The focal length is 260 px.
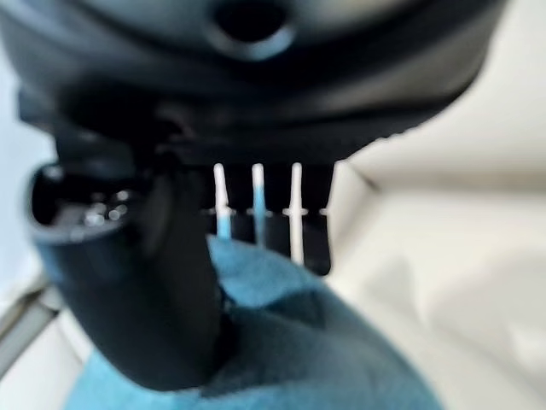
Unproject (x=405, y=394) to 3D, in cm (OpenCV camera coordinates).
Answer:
(5.1, 6.9, 9.9)

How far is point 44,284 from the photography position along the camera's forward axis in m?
0.514

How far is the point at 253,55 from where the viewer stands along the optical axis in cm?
4.3

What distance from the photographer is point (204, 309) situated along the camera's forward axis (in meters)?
0.084

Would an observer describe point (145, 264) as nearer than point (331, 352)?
Yes

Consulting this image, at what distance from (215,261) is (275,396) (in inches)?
2.15

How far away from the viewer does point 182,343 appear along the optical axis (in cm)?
8.0

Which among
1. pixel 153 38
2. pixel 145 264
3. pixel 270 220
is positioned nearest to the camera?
pixel 153 38

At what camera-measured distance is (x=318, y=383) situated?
96mm

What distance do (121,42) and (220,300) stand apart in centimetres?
8.1

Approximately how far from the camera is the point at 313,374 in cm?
9.8

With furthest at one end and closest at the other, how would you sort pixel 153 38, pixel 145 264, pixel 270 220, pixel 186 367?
pixel 270 220, pixel 186 367, pixel 145 264, pixel 153 38

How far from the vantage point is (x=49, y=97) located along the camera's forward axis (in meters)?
0.047

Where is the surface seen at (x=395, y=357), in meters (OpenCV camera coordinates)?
(0.052, 0.061, 0.110)

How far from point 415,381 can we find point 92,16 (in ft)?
0.469

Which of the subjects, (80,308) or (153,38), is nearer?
(153,38)

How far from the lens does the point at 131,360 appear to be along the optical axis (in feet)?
0.251

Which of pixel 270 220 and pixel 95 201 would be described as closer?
pixel 95 201

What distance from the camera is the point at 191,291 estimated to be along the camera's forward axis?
0.250 feet

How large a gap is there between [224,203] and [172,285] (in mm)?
68

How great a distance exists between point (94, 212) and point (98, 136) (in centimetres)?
1.8

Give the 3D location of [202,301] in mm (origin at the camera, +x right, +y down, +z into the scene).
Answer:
(-22, 28, 82)

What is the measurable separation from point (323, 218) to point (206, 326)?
0.075 meters
